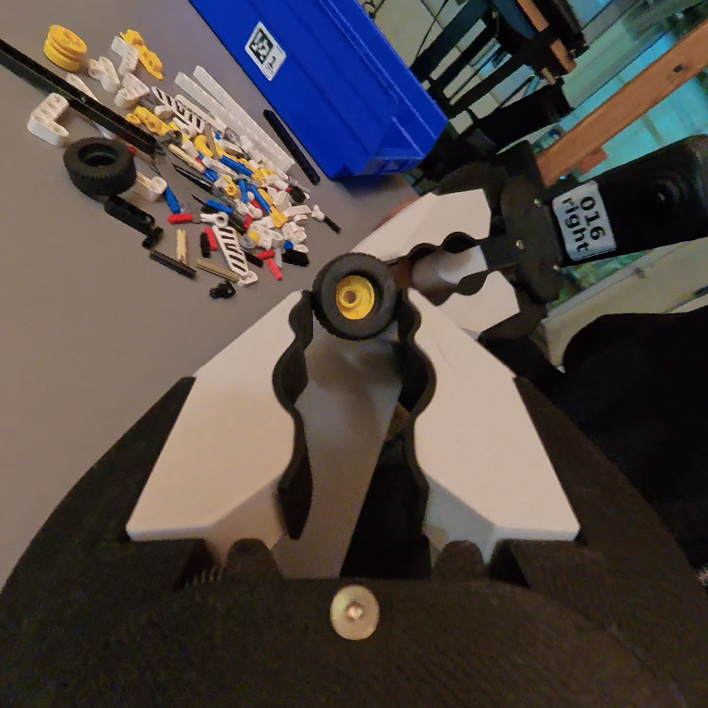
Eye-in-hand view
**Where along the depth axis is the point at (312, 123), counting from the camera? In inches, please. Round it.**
16

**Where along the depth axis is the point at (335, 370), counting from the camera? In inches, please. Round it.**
11

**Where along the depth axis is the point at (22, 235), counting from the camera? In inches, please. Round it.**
7

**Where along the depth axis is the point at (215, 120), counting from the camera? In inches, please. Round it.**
12

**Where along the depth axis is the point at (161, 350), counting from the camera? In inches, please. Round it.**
8

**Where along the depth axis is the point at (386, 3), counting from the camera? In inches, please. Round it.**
185

